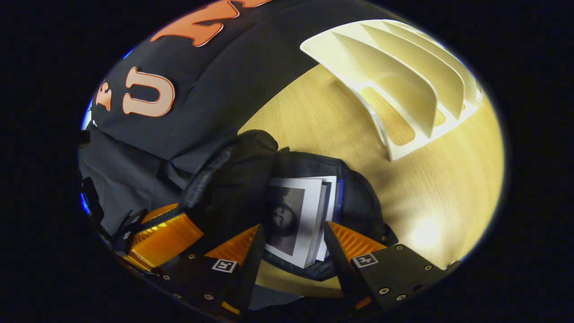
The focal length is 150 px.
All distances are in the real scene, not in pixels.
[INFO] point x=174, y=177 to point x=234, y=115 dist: 55.3 centimetres
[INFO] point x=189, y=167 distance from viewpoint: 73.3 centimetres
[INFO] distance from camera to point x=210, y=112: 50.1 centimetres
